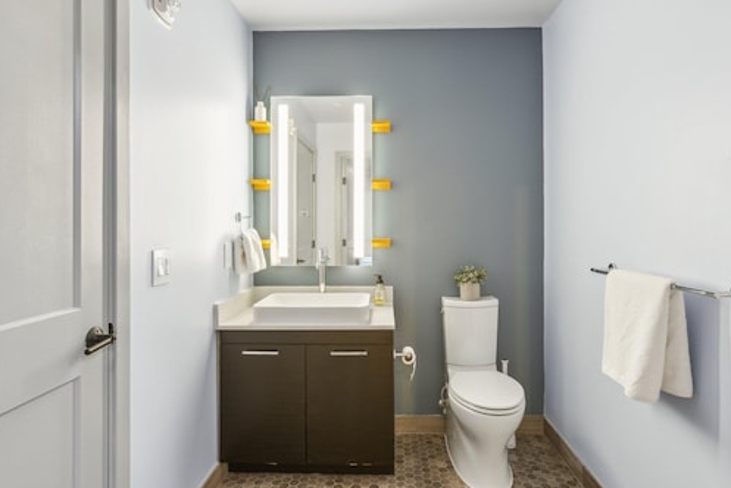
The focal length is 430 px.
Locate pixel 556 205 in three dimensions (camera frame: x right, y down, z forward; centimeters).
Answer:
(110, -23, 244)

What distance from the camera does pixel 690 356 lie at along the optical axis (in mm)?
1331

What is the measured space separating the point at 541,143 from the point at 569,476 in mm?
1836

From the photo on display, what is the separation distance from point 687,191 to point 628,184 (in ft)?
1.19

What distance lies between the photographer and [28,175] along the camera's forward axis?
1.04m

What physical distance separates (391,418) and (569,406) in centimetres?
97

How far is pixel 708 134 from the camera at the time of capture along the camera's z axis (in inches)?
48.6

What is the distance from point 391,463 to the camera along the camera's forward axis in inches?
85.5

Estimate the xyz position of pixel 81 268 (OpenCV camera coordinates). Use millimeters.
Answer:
(-769, 64, 1208)

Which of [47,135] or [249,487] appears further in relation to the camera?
[249,487]

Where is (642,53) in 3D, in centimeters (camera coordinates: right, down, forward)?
(104, -71, 155)

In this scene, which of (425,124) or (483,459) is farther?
(425,124)

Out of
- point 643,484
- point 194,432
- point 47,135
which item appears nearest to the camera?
point 47,135

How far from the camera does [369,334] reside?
2133mm

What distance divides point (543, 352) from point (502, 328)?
0.29 meters

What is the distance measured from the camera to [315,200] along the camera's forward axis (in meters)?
2.67

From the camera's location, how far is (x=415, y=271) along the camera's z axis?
105 inches

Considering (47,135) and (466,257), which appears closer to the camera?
(47,135)

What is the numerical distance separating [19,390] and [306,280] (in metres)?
1.74

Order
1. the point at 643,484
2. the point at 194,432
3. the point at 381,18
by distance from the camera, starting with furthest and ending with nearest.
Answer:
the point at 381,18 > the point at 194,432 > the point at 643,484

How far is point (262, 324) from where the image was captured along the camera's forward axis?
2.19 m

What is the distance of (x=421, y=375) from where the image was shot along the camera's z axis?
267cm

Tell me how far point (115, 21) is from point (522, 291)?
2.39 m
